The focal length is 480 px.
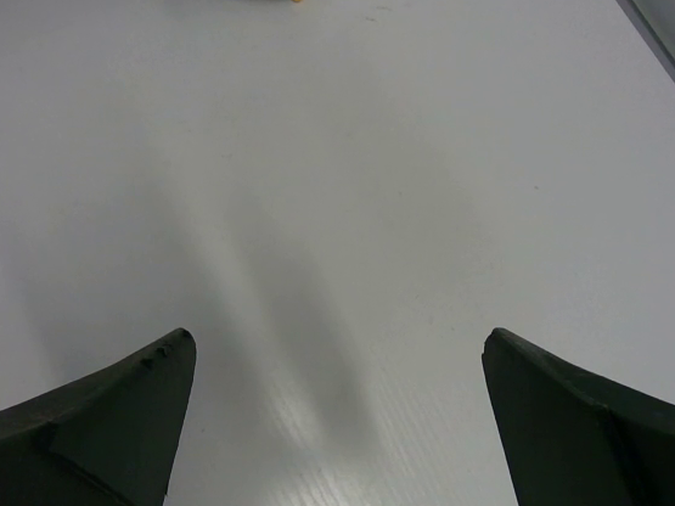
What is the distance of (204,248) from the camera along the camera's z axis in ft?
0.94

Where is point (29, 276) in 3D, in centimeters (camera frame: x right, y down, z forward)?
(-16.9, 1.3, 26.3)

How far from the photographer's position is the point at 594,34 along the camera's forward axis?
15.70 inches

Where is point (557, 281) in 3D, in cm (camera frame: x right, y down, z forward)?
(15.0, 2.0, 32.2)

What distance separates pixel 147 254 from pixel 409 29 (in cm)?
25.2

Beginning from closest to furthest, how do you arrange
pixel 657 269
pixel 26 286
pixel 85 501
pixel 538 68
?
1. pixel 85 501
2. pixel 26 286
3. pixel 657 269
4. pixel 538 68

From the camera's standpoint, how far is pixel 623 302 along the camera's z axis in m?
0.33

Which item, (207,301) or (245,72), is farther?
(245,72)

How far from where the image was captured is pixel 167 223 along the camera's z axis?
0.29 m

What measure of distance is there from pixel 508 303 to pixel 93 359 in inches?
9.86

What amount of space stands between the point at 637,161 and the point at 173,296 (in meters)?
0.35

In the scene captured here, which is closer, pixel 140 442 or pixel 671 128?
pixel 140 442

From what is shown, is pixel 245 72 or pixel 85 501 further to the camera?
pixel 245 72

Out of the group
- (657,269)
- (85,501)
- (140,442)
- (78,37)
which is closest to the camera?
(85,501)

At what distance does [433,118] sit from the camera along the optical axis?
0.34 meters

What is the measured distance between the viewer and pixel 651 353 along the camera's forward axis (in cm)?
31.8

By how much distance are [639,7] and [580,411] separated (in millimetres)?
505

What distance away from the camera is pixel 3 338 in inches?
9.88

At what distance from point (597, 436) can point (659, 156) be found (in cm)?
37.5

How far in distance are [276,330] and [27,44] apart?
24.0 cm

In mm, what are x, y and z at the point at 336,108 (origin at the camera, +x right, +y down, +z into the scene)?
(-1, -99, 332)

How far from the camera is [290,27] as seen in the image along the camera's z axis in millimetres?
346

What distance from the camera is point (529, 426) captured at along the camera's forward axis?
0.363 ft
